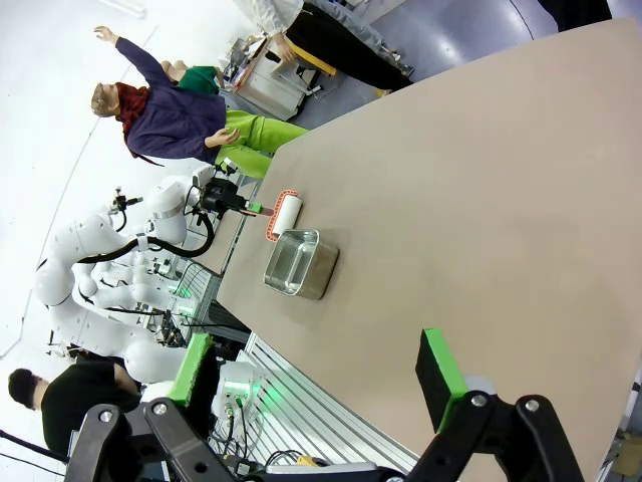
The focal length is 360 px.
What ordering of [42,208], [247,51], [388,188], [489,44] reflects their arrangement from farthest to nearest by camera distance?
[247,51], [42,208], [489,44], [388,188]

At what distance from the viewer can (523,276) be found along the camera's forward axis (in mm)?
351

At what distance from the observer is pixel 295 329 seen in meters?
0.696

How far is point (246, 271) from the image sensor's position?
41.52 inches

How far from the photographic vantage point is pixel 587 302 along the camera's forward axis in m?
0.278

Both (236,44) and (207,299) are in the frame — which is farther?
(236,44)

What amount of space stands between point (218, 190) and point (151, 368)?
51.1 cm

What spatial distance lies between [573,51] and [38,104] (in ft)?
16.806

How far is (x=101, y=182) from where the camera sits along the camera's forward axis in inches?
150.93

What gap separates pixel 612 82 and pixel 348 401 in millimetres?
558

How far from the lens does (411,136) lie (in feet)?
2.058

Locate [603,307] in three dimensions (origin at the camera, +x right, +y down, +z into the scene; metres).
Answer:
(0.258, 0.056, 0.261)

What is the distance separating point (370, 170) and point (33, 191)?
4.453 m

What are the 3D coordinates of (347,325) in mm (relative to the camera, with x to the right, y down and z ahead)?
(41, 125, 571)

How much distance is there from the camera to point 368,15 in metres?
3.752

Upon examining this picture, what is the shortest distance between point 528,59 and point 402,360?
0.478 metres

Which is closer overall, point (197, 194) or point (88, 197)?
point (197, 194)

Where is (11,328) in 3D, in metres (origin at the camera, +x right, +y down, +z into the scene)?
(-3.704, 0.975, 3.131)

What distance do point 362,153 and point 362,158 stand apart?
0.59 inches

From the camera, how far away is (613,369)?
0.758 feet

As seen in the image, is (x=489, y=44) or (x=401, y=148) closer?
(x=401, y=148)

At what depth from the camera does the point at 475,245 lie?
1.386 feet

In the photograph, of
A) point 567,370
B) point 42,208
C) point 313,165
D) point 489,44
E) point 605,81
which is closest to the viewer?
point 567,370
